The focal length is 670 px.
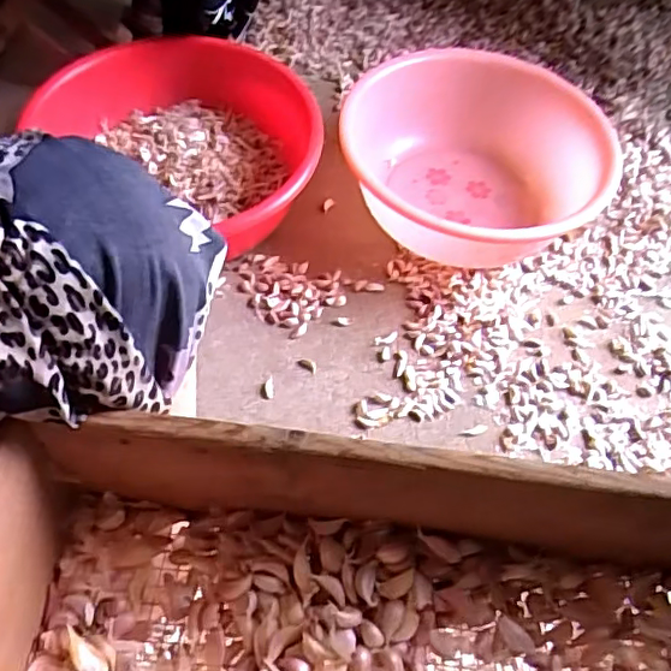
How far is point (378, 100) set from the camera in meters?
0.948

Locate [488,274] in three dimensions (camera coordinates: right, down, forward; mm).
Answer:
(203, -81, 890)

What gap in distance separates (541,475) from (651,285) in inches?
27.93

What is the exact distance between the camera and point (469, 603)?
360 millimetres

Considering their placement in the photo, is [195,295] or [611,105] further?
[611,105]

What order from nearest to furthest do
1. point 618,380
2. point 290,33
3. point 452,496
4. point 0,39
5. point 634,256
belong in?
point 452,496, point 618,380, point 634,256, point 0,39, point 290,33

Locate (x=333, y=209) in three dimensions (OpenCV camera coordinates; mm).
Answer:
(-3, -179, 955)

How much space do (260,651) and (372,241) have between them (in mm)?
661

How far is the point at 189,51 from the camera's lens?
94.6 centimetres

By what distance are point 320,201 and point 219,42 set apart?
26.5 cm

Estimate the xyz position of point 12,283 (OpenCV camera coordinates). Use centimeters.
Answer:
(-12.7, -2.1, 26.5)

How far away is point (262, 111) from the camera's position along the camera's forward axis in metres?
1.037

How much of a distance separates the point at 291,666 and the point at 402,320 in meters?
0.571

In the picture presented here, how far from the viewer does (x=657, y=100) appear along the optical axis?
1.097m

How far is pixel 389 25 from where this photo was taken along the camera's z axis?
117.3 cm

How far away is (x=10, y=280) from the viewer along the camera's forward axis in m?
0.265

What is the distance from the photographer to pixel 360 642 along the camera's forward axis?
1.124 ft

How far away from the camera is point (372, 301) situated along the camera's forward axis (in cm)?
88.1

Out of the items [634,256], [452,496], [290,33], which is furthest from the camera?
[290,33]

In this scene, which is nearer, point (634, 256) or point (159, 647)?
point (159, 647)

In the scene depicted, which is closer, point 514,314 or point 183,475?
point 183,475

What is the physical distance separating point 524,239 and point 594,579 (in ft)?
1.618

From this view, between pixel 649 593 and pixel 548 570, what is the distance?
0.058m
